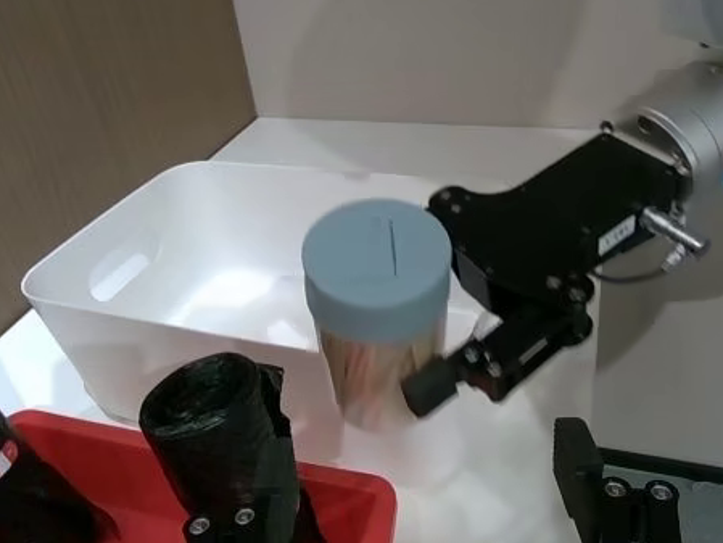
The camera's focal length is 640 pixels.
Q1. Not the pixel distance, the real one: how far is the spot at column 606, row 424 from the spot at column 90, row 5? Tell me briefly.
A1. About 97.1 centimeters, straight-line.

Q2. The spot at column 714, row 33 vs the spot at column 640, row 136, which is nearer the lens? Tell me briefly.
A2. Should be the spot at column 714, row 33.

Q3. If you measured from the camera, how much farther would the spot at column 90, row 5 be than the spot at column 214, row 440? Tell me briefly.
A3. Roughly 37.6 centimeters farther from the camera.

Q4. Is the spot at column 190, row 168 out past 30 centimeters from the camera? (yes/no)
A4. Yes.

Q5. Give me the range from the camera to the spot at column 606, row 424. Tell me briefly.
A5. Roughly 107.3 centimeters.

Q6. What distance is the spot at column 321, row 160 from the camera at? Answer in a sentence.
A6. The camera is 77.7 centimeters from the spot at column 321, row 160.

Q7. Straight-line distance, the spot at column 321, row 160 to the spot at column 190, row 168? Tell me briefly.
A7. Around 25.6 centimeters.

Q8. How far is the spot at column 214, row 440 from the spot at column 640, row 136? Answer in a sentence.
A8. I get 21.7 centimeters.

